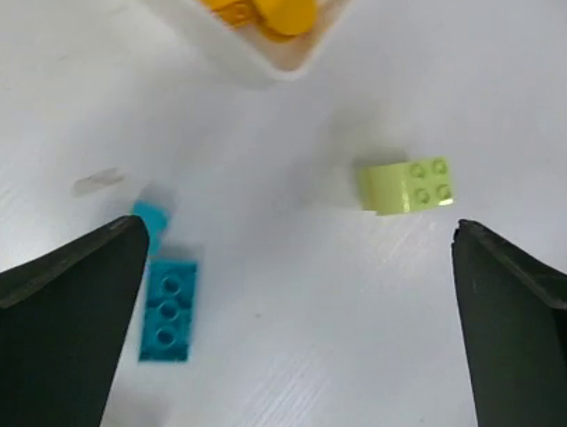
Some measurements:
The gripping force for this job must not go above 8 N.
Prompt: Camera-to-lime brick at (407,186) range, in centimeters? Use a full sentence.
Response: The range from the camera to the lime brick at (407,186) is 33.9 cm.

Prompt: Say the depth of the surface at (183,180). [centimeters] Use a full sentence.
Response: Along the camera's viewing axis, the surface at (183,180) is 37.5 cm out.

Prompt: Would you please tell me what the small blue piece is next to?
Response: The small blue piece is next to one end of the longer teal brick.

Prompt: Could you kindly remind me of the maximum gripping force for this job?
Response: The maximum gripping force for this job is 8 N.

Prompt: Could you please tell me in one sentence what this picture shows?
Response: It shows a few toy bricks lying on a pale surface between two dark gripper fingers, with part of a white container at the top.

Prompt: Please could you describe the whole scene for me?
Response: The camera looks down on a shiny, pale surface with a lime green brick on the right and two blue-teal pieces on the left. A white container holding yellow-orange items is partly visible at the top. Dark gripper fingers come in from the lower left and lower right.

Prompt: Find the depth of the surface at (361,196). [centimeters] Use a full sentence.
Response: The surface at (361,196) lies at roughly 41.1 cm from the camera.

